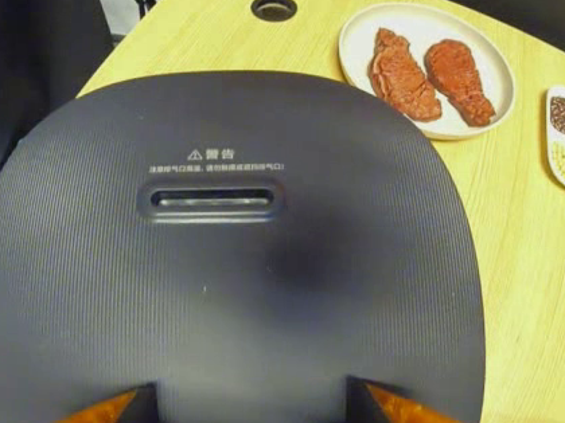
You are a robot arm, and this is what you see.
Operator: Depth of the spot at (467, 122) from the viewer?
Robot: The camera is 42.2 centimetres from the spot at (467, 122).
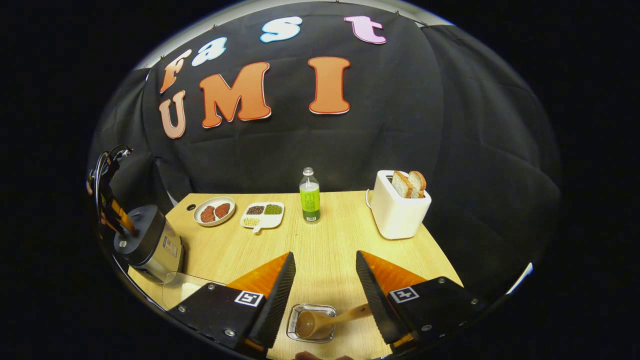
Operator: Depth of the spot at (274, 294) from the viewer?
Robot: The camera is 7.4 centimetres from the spot at (274, 294).
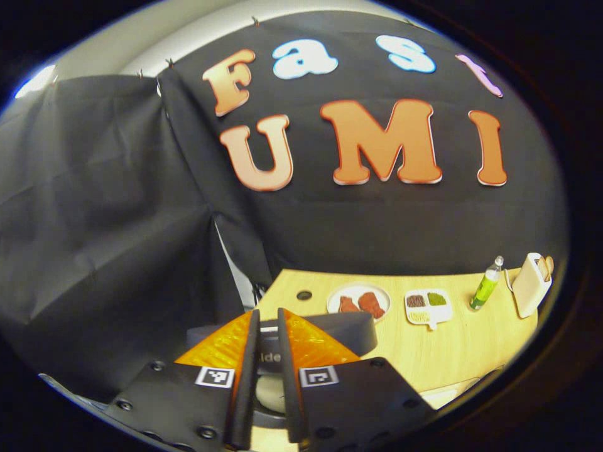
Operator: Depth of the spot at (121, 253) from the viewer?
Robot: The camera is 48.8 centimetres from the spot at (121, 253).
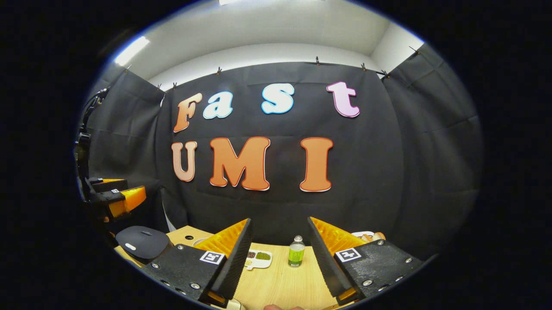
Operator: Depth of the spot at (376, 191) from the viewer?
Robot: The camera is 58.7 centimetres from the spot at (376, 191).
